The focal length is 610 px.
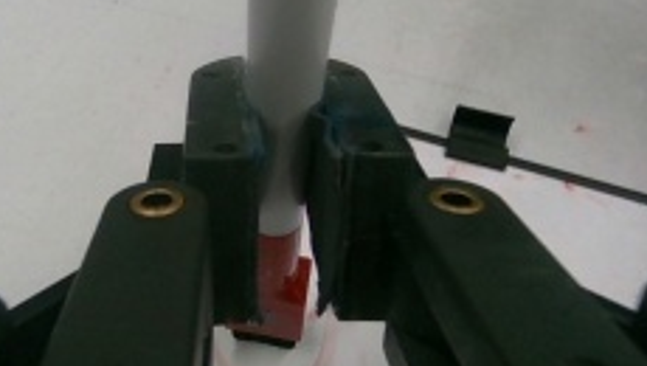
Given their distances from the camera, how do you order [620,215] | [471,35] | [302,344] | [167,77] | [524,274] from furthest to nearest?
[471,35] → [167,77] → [620,215] → [302,344] → [524,274]

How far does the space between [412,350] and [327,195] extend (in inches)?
0.92

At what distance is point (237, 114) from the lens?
8.8 cm

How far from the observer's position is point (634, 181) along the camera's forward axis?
0.179 meters

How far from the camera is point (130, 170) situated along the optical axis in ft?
0.548

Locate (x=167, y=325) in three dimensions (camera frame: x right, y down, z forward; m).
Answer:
(-0.014, 0.013, 0.054)

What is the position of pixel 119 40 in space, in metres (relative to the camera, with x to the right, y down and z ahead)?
(-0.070, -0.049, 0.201)

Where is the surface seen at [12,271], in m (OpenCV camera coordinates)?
(-0.078, 0.022, 0.145)

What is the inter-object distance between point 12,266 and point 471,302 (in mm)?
125

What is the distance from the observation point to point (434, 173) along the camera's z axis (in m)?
0.170

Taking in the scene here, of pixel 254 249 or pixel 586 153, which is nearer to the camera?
pixel 254 249

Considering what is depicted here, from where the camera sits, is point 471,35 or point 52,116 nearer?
point 52,116

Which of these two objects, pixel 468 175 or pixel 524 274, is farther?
pixel 468 175

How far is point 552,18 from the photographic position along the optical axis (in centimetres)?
22.3

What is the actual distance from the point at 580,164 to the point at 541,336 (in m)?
0.136

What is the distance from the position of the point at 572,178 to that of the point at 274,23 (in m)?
0.122

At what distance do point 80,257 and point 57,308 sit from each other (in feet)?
0.282

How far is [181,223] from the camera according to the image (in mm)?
69

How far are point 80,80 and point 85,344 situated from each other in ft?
0.510

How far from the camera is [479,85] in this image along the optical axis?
0.652 ft

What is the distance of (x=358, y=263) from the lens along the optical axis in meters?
0.086

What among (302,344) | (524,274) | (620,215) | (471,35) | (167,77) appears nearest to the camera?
(524,274)

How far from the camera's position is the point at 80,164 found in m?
0.167
